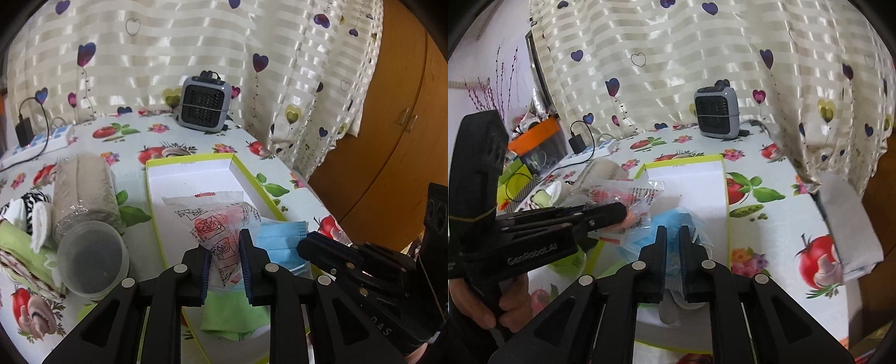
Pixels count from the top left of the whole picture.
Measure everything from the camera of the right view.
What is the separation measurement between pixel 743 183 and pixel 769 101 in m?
0.38

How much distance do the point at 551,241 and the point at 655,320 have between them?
0.13 m

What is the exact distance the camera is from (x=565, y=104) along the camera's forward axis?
21.58 inches

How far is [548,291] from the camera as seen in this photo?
0.576 ft

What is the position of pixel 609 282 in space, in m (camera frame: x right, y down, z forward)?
(-0.029, 0.044, 0.068)

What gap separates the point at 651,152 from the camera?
455mm

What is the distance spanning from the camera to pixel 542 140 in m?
0.56

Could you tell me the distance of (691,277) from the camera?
0.07m

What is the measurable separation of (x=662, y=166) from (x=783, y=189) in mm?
217

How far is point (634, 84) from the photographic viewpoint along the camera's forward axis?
18.83 inches

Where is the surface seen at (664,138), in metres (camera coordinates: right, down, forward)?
(-0.021, -0.155, 0.523)

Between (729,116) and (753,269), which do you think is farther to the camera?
(729,116)

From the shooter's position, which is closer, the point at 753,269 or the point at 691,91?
the point at 753,269

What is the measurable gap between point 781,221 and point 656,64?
1.727 ft

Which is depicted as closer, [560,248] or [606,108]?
[560,248]

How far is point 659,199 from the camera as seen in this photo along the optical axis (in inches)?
11.08

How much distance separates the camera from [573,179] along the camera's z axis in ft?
1.52
